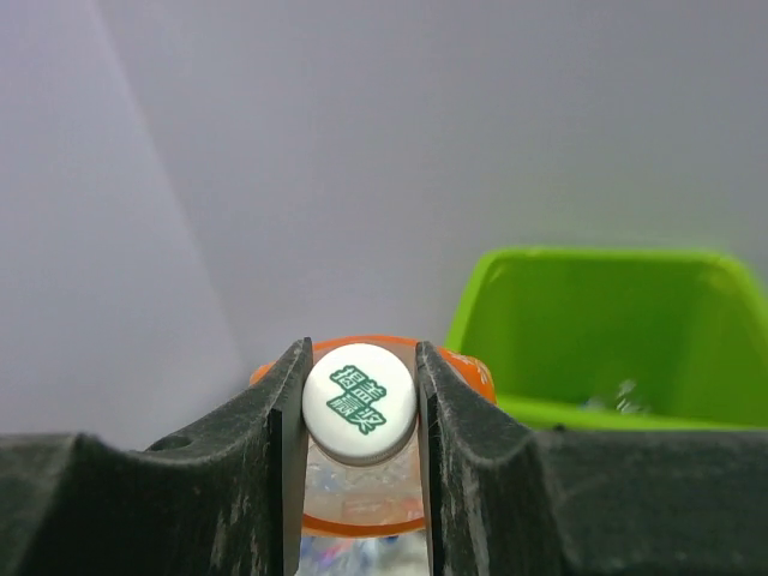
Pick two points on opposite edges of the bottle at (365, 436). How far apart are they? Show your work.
Real size ≈ 2.6 cm
Endpoints: (310, 436), (417, 436)
Size in the image = 417 - 310 = 107 px
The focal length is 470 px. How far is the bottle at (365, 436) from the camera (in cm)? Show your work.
Distance = focal length * real size / size in the image = 470 * 2.6 / 107 = 11.4 cm
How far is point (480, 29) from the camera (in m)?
0.528
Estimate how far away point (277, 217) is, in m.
0.813
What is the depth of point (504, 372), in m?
0.669
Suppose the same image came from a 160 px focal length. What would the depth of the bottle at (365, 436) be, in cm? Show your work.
Distance = focal length * real size / size in the image = 160 * 2.6 / 107 = 3.9 cm
